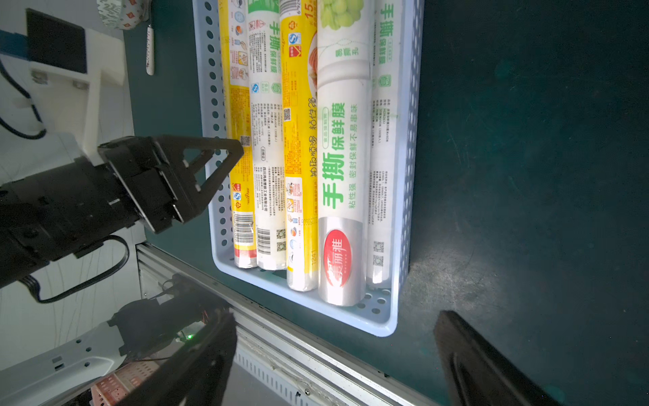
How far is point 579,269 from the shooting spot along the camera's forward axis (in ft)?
0.628

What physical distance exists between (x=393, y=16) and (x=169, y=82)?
471 millimetres

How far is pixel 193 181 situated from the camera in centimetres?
19.6

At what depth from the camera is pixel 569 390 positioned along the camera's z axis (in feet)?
0.672

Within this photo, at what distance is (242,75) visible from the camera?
241mm

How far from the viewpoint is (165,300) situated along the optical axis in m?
0.444

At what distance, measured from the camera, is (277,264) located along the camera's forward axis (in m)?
0.259

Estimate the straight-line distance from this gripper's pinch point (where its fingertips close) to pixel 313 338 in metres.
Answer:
0.302

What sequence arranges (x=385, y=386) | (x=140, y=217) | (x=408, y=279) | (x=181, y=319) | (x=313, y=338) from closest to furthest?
1. (x=140, y=217)
2. (x=408, y=279)
3. (x=385, y=386)
4. (x=313, y=338)
5. (x=181, y=319)

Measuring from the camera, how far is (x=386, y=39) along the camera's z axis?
0.649ft

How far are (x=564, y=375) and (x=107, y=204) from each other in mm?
409

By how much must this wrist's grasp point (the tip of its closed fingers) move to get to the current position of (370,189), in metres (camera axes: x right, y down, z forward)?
(0.034, -0.059, 0.128)

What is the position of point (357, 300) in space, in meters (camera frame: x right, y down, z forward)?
(0.025, 0.090, 0.215)

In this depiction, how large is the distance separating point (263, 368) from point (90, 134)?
42.5 centimetres

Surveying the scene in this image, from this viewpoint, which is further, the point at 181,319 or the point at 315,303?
the point at 181,319

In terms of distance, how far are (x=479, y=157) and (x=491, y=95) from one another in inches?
2.02

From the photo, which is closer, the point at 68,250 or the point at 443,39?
the point at 68,250

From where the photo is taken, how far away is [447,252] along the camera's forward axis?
242 mm

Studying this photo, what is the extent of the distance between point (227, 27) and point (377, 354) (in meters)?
0.399

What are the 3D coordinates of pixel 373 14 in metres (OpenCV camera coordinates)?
(0.035, -0.141, 0.187)

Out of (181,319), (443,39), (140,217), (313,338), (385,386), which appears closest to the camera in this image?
(140,217)

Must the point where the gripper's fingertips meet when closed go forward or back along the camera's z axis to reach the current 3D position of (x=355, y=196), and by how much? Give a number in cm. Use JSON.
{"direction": "forward", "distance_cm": 10.3}

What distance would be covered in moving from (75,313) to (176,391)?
79.2 cm

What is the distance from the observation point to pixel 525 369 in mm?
220

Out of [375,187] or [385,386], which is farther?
[385,386]

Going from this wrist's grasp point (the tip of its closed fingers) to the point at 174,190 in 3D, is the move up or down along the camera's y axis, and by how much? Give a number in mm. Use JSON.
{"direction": "up", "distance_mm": 57}

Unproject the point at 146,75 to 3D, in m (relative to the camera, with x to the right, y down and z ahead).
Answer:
(-0.406, -0.251, 0.502)
